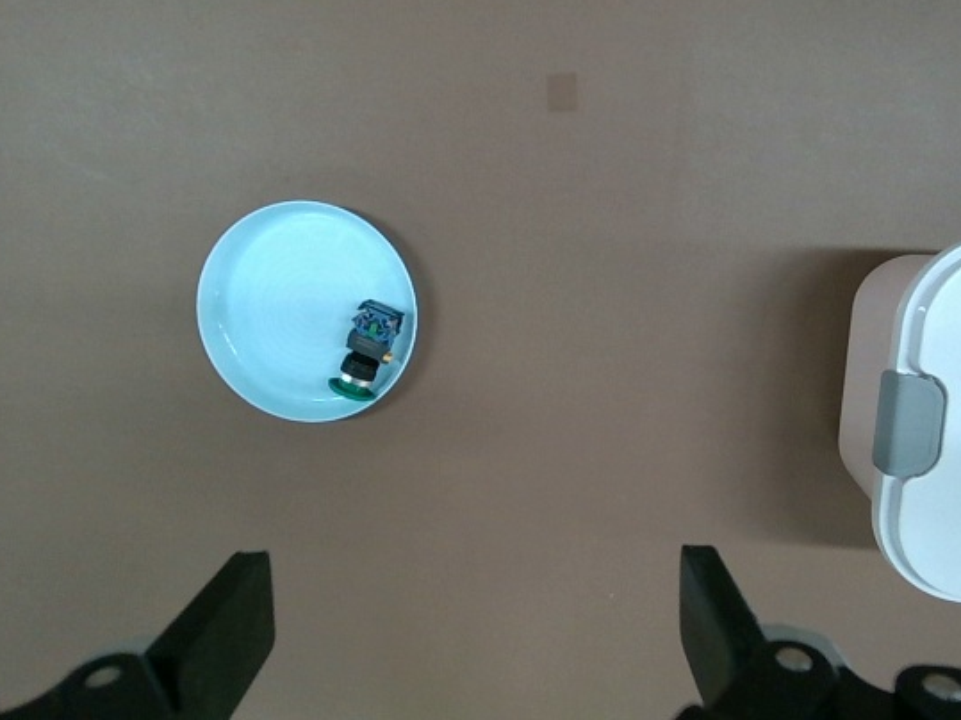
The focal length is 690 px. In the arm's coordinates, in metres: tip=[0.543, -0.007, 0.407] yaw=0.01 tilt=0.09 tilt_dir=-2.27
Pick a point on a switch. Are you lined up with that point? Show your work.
Switch: pixel (368, 348)
Spot straight below the gripper: (540, 298)
Gap right in the image ≈ -0.138 m
Gap up in the image ≈ -0.035 m
Image right, in the arm's axes = (cos(yaw), sin(yaw)) = (cos(0.01), sin(0.01)) = (1.000, 0.010)
Image up, in the arm's axes = (-sin(yaw), cos(yaw)) = (-0.010, 1.000)
Move = gap right * image right + gap up * image up = -0.138 * (1.000, 0.010) + (-0.035) * (-0.010, 1.000) = (-0.138, -0.036) m
Goal = tip + move = (0.543, -0.007) + (-0.138, -0.036) = (0.405, -0.043) m
Length of the move = sqrt((-0.138)^2 + (-0.036)^2) = 0.143 m
Lined up (within 0.02 m)? 0.143 >= 0.02, so no
